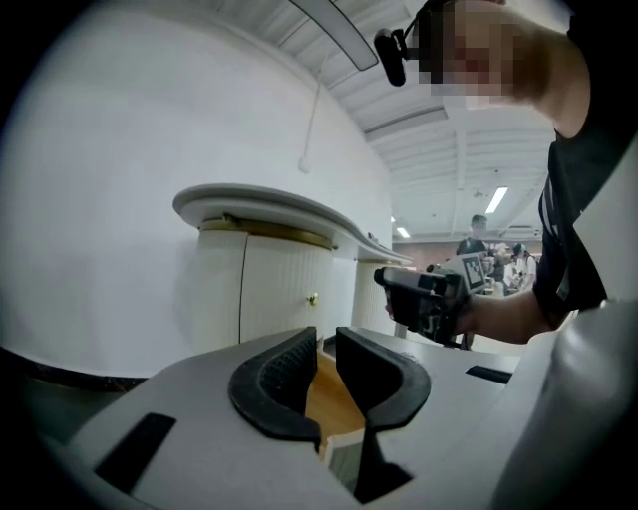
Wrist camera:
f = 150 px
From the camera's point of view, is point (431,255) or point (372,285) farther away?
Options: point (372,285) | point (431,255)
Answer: point (431,255)
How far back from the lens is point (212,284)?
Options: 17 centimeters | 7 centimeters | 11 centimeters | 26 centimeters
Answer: 26 centimeters
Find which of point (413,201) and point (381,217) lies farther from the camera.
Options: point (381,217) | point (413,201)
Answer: point (413,201)
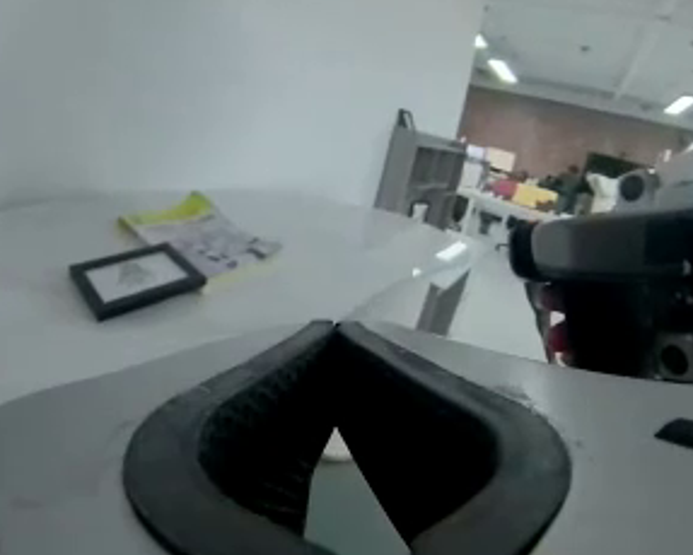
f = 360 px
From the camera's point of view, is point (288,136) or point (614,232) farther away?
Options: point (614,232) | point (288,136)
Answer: point (288,136)
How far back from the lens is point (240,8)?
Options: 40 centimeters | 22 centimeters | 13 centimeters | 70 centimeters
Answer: 70 centimeters
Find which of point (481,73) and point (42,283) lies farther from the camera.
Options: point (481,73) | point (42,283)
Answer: point (481,73)
